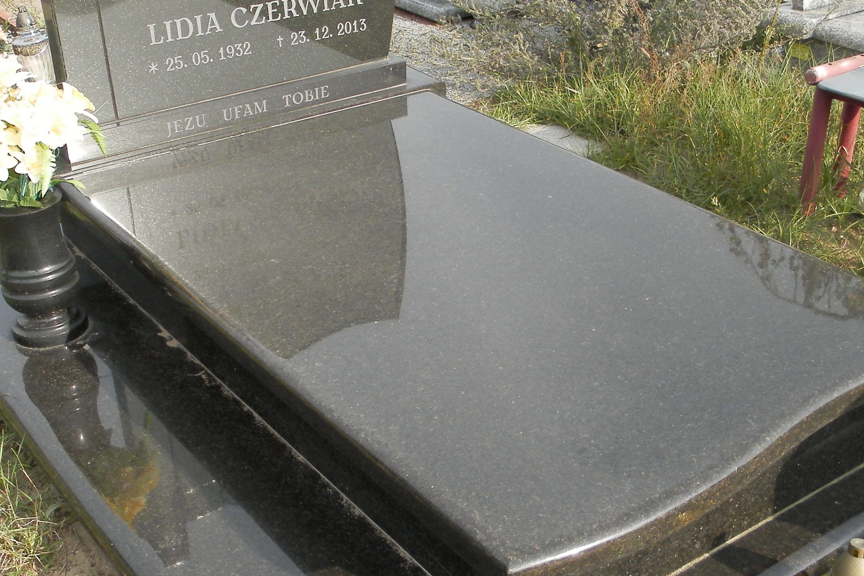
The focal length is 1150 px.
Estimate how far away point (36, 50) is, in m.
4.348
